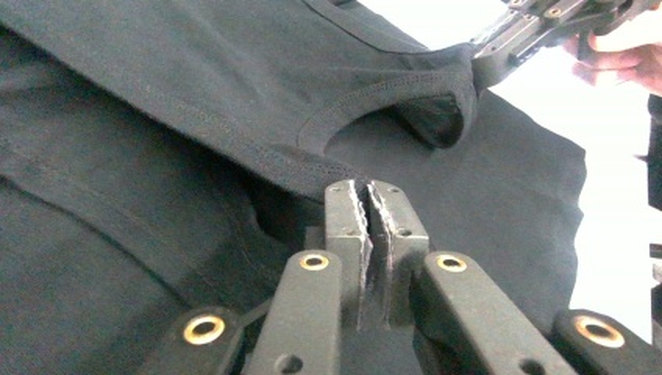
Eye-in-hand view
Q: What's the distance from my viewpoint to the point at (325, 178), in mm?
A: 132 mm
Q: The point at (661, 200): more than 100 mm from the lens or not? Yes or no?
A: yes
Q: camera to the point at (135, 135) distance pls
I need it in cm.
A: 16.5 cm
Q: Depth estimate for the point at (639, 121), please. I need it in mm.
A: 371 mm
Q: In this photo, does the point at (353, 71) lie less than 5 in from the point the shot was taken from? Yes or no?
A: no
